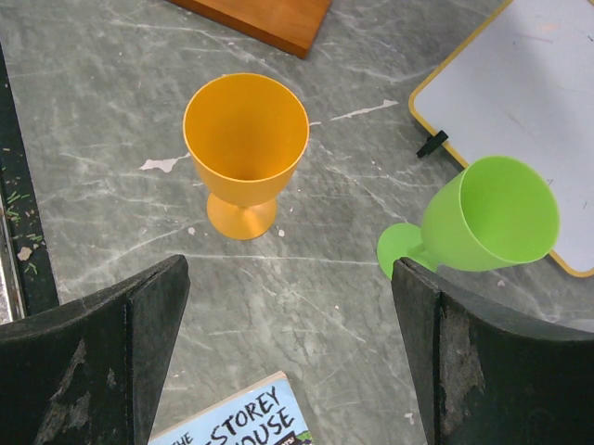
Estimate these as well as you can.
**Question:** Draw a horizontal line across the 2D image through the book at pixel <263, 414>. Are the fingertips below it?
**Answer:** No.

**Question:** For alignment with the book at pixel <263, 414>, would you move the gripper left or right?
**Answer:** To grasp the book at pixel <263, 414>, the jaws have to slide left.

